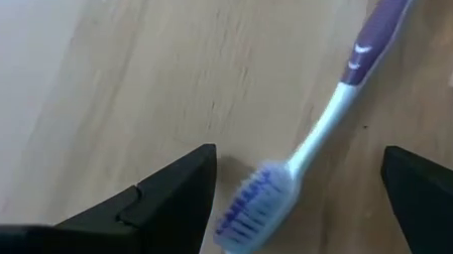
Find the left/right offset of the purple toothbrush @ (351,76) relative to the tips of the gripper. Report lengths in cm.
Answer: 1.5 centimeters to the right
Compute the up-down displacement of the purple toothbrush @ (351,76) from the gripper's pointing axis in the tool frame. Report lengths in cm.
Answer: 3.0 centimeters up
